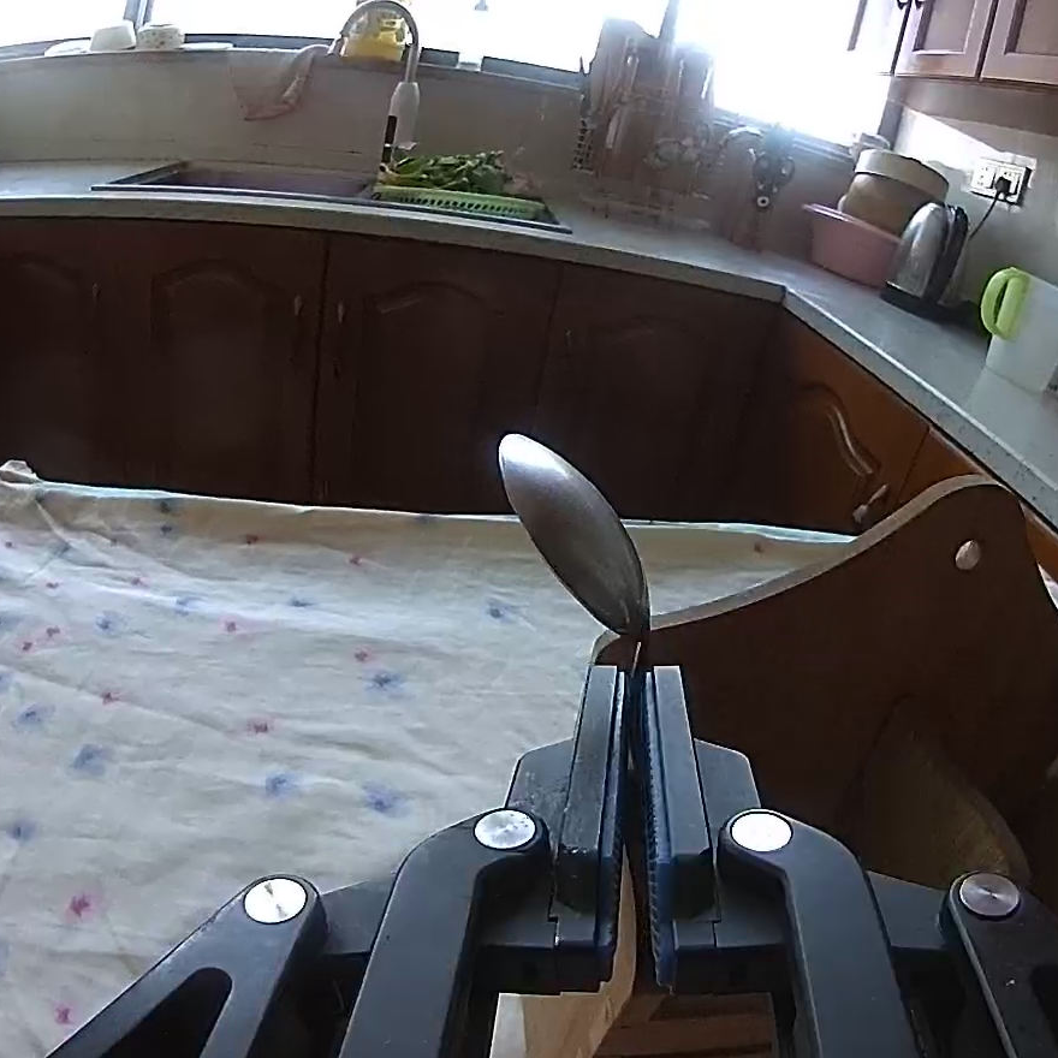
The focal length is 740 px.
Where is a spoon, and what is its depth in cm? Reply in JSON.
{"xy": [563, 511], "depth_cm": 12.3}
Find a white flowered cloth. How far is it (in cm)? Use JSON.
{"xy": [75, 712], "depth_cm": 22.6}
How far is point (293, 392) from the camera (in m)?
1.077
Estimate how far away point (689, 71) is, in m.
1.295
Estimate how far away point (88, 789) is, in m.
0.201
